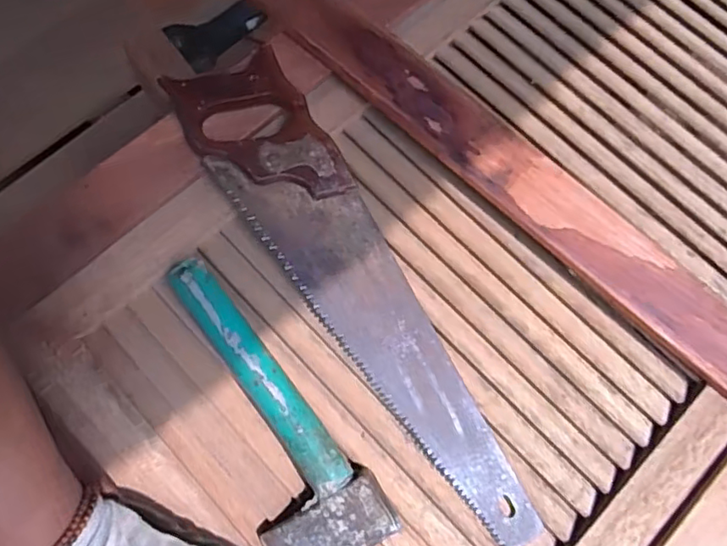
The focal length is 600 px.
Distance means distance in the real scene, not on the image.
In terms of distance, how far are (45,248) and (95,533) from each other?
0.771 feet

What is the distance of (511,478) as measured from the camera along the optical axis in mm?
483

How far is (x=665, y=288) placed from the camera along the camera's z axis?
0.520 metres

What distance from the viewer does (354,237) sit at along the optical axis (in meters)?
0.515

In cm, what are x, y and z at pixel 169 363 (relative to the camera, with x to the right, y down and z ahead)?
(-16.2, 7.5, 48.8)

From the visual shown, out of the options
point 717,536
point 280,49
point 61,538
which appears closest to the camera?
point 61,538

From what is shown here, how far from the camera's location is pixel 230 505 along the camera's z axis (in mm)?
457

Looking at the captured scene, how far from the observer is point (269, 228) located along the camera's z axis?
505 millimetres

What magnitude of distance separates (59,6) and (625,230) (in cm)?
116.7

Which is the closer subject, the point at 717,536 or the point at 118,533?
the point at 118,533

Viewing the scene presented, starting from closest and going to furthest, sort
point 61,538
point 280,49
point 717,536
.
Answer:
point 61,538 → point 717,536 → point 280,49

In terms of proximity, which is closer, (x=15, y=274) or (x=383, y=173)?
(x=15, y=274)

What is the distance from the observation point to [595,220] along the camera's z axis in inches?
21.10

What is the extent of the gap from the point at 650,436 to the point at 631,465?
0.100ft

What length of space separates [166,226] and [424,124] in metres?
0.247

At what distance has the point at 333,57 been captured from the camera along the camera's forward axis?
1.809 feet

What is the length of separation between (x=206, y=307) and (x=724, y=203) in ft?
1.597

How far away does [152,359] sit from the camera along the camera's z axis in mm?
485

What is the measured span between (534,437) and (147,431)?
0.308 m

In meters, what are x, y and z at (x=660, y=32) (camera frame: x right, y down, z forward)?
(0.311, -0.253, 0.655)

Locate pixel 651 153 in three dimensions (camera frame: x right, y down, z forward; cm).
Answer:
(27.5, -11.6, 60.0)

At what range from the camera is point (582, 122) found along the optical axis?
0.604 meters

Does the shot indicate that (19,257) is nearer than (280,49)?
Yes
